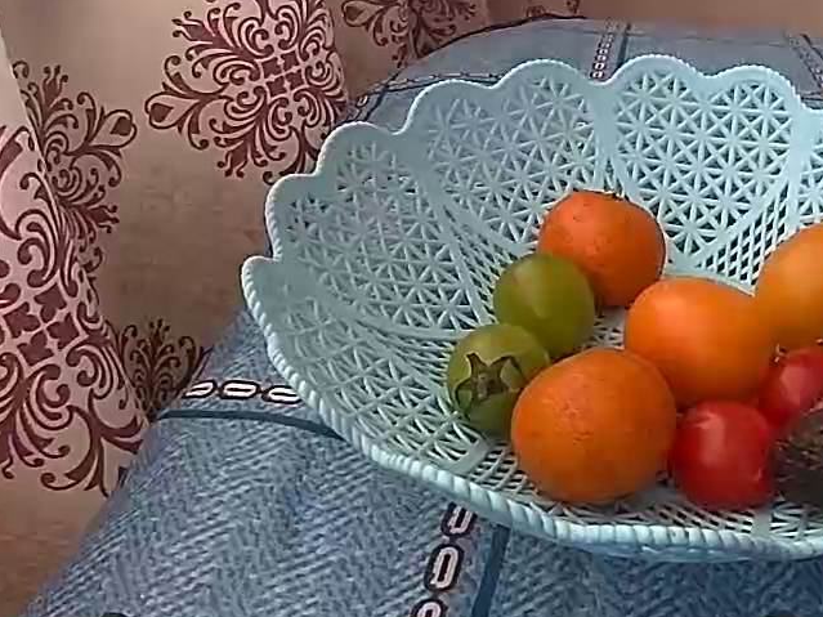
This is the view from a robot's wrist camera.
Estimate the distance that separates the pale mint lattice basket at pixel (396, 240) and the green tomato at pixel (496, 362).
~7.4 cm

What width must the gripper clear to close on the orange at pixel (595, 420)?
~3.8 cm

